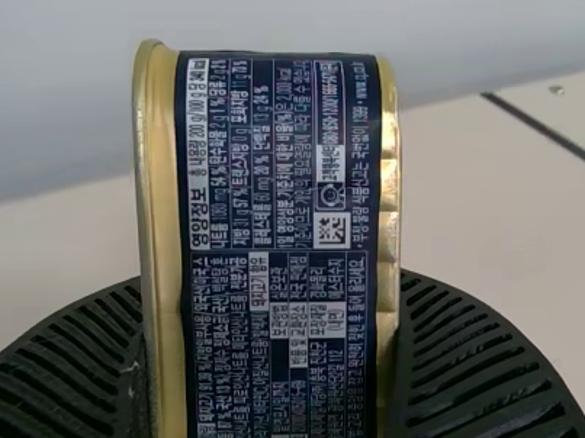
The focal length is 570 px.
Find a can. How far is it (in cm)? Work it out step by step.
Position in the image: (267, 164)
Edges: (143, 270), (400, 257)
Span in the image = √((400 - 143)² + (270 - 257)²) = 257 px
Physical span ≈ 4.7 cm
Distance from the camera = focal length × physical span / span in the image = 570 × 4.7 / 257 = 10.4 cm
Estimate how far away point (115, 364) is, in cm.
9.9
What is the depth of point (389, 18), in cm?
42.7
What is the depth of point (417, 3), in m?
0.432
